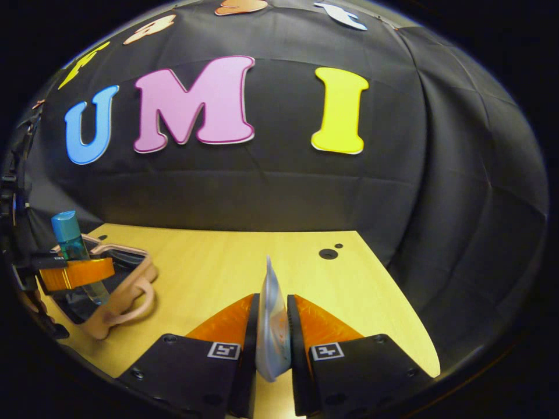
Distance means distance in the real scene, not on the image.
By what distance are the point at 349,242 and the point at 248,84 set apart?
610 mm

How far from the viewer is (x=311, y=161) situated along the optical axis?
50.1 cm

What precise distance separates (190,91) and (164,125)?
13.2 centimetres

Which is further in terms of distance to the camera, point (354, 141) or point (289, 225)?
point (289, 225)

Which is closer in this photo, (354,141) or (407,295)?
(354,141)

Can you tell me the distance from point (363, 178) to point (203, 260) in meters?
0.550

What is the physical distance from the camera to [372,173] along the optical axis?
53.2 centimetres

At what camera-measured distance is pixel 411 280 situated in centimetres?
56.5

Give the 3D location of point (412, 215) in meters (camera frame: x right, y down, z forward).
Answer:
(0.533, 0.020, 0.606)

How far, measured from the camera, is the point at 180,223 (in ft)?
1.947

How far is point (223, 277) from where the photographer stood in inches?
15.92

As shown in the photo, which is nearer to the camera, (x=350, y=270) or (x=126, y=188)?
(x=350, y=270)

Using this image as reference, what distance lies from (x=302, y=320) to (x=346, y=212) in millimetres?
559

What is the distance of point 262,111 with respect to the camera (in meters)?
0.417

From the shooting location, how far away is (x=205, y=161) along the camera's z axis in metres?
0.473

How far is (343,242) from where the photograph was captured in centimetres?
57.5

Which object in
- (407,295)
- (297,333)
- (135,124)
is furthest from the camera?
(407,295)

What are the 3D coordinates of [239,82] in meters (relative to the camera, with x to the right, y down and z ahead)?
(-0.098, -0.376, 0.367)

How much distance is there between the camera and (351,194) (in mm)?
567

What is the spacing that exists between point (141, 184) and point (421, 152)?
0.984 metres

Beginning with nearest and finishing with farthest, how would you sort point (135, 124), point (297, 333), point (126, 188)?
point (297, 333) < point (135, 124) < point (126, 188)

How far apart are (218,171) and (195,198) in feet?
0.424

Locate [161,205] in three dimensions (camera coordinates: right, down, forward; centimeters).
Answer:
(-40.2, -2.0, 54.2)
